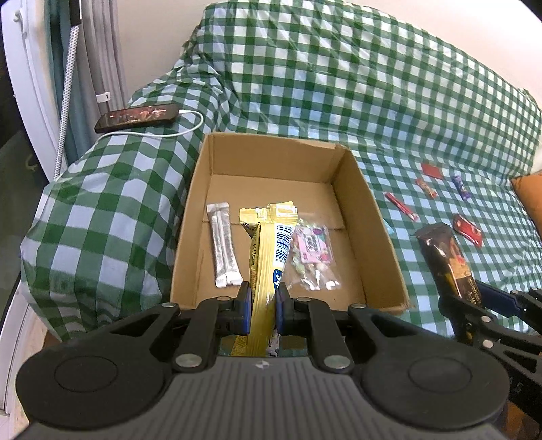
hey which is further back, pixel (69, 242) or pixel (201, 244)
Pixel (201, 244).
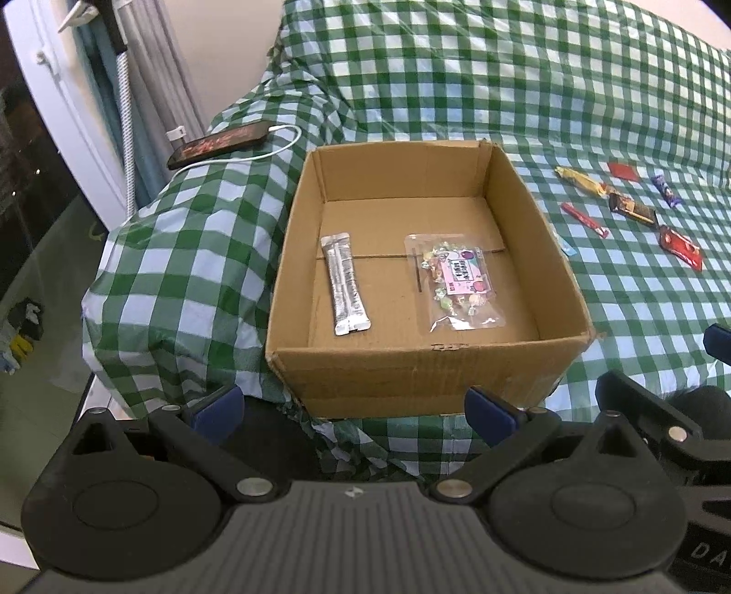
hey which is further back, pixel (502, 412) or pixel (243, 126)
Pixel (243, 126).
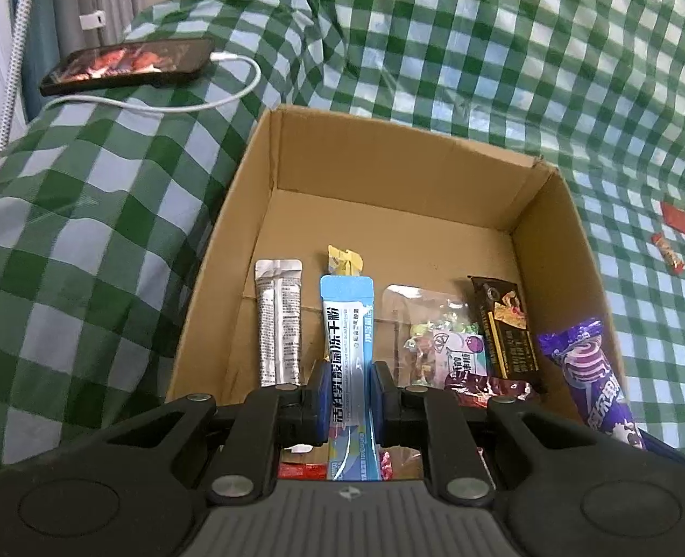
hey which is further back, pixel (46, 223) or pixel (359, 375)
Pixel (46, 223).
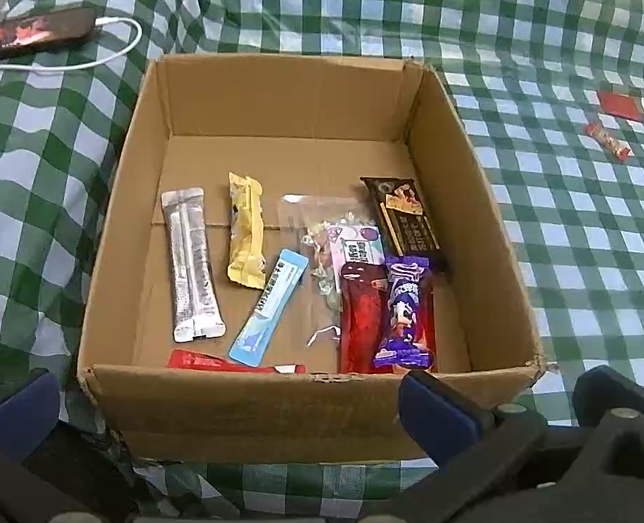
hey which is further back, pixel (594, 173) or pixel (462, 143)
Pixel (594, 173).
